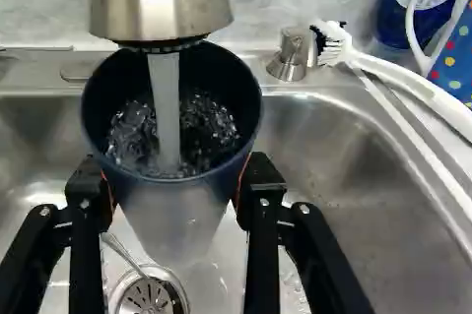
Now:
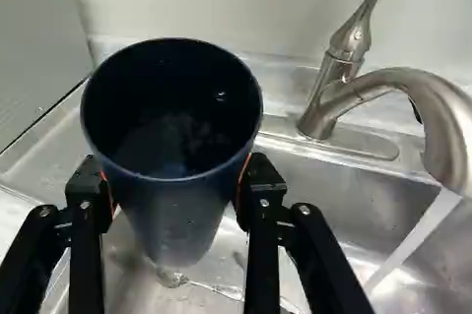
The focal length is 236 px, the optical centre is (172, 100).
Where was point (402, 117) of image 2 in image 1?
[250, 32]
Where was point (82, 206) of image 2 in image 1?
on the gripper
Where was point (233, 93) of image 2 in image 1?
moved
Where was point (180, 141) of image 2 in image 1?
moved
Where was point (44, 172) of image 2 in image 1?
out of view
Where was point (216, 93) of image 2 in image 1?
moved
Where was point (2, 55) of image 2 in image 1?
out of view
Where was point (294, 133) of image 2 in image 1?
hidden
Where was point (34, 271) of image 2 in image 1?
on the gripper
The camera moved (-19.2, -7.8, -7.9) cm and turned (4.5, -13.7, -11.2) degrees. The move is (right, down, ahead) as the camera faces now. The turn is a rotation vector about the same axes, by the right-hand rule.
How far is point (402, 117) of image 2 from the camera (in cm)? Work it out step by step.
Same point in image 1: (250, 32)
Lens distortion: too large to triangulate
Estimated depth ≈ 42.0 cm
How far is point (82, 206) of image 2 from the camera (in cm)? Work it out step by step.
Same point in image 1: it moves with the camera, so can't triangulate
Estimated depth ≈ 11.8 cm
